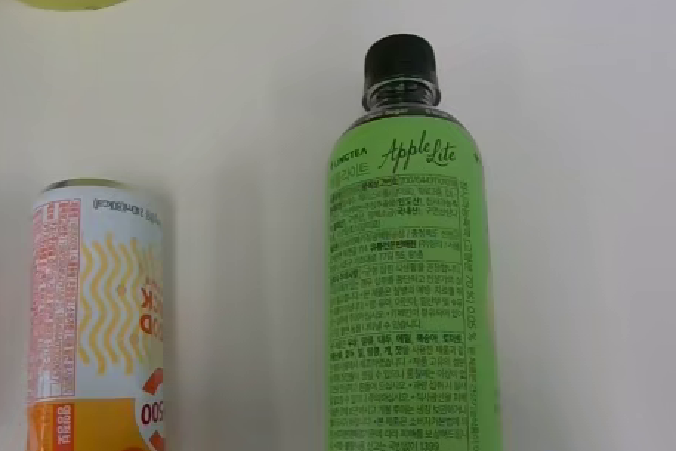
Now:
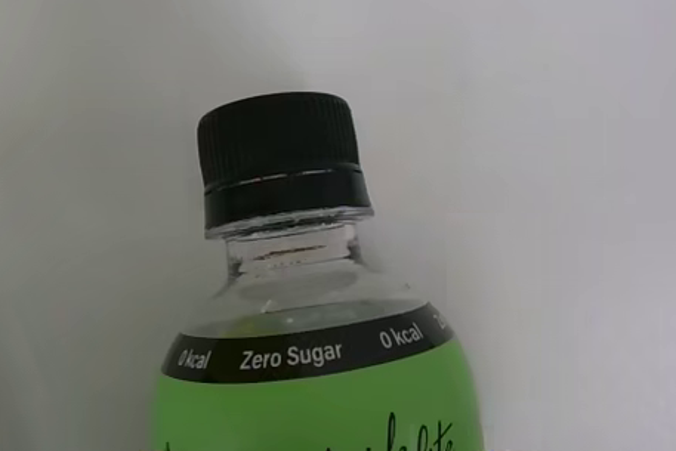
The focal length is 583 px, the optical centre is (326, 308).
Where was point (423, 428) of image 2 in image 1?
[439, 140]
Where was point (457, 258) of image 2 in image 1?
[506, 158]
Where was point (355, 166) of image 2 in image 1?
[432, 69]
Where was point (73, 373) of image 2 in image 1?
[290, 192]
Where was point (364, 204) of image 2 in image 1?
[433, 82]
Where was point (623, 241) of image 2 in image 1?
[622, 159]
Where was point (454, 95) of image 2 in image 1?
[510, 76]
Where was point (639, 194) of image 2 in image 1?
[635, 133]
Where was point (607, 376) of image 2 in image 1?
[609, 239]
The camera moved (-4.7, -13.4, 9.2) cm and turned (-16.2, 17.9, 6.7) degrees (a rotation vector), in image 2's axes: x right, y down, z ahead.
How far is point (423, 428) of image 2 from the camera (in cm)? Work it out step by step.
Match in image 1: (439, 140)
Lens distortion: small
With the camera's turn undone = (439, 140) rotated by (16.2, -17.9, -6.7) degrees = (223, -62)
Parallax in y = -62 - 428 = -490 px
Pixels from centre = -62 - 308 = -370 px
Depth = (focal length × move down - pixels from centre × move ahead) / parallax = (583 × (-13.4) - (-370) × 9.2) / (-490) = (-7812.2 - (-3404)) / (-490) = -4408.2 / (-490) = 9.0 cm
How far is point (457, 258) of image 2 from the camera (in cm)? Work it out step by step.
Match in image 1: (506, 158)
Lens distortion: small
With the camera's turn undone = (506, 158) rotated by (16.2, -17.9, -6.7) degrees = (298, -38)
Parallax in y = -38 - 258 = -296 px
Pixels from centre = -38 - 308 = -346 px
Depth = (focal length × move down - pixels from centre × move ahead) / parallax = (583 × (-13.4) - (-346) × 9.2) / (-296) = (-7812.2 - (-3183.2)) / (-296) = -4629 / (-296) = 15.6 cm
